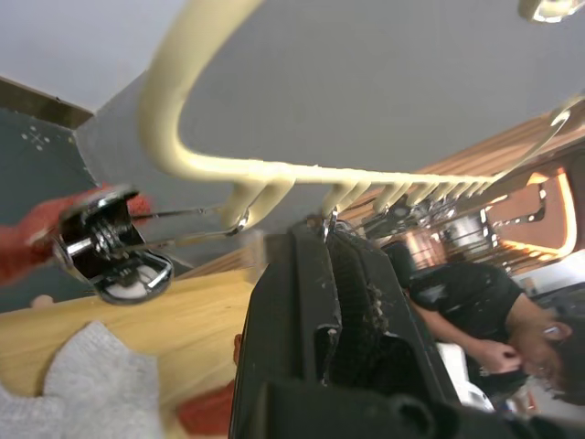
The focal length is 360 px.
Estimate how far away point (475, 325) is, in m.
1.074
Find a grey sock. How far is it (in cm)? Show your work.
Position in the image: (106, 383)
Opposite edges: (46, 380), (157, 380)
Size in pixels = 157 − 46 = 111 px
Physical size ≈ 9.4 cm
Distance from the camera = focal length × physical size / size in pixels = 360 × 9.4 / 111 = 30.5 cm
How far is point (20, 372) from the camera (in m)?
0.264
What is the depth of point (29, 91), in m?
0.917
